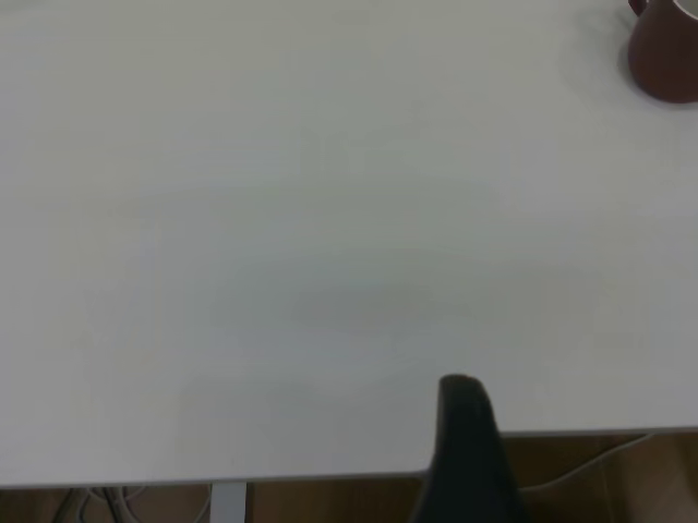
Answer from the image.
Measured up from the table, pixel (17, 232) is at 0 mm.
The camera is 477 mm above the table.
